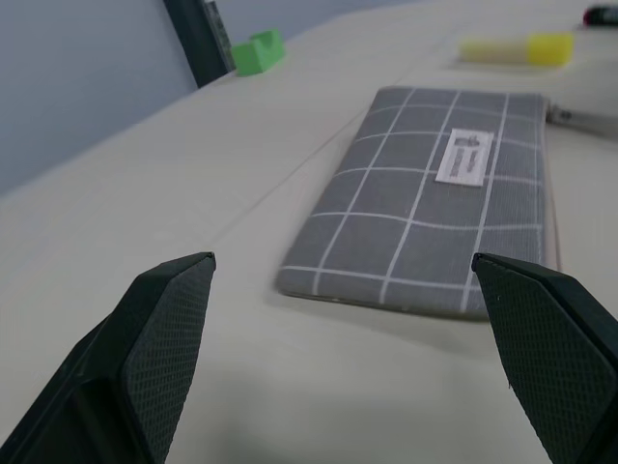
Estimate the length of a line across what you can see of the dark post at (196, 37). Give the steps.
True span ≈ 10.9 cm
Opposite edges: (181, 44), (223, 27)
Span in pixels = √((223 - 181)² + (44 - 27)²) = 45 px
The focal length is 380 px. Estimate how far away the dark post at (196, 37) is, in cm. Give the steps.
Depth = focal length · true span / span in pixels = 380 · 10.9 / 45 = 92.0 cm
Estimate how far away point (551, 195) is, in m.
0.20
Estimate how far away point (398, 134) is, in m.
0.25
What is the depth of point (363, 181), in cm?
22.7
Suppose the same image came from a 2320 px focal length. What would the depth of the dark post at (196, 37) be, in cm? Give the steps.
Depth = focal length · true span / span in pixels = 2320 · 10.9 / 45 = 562.0 cm
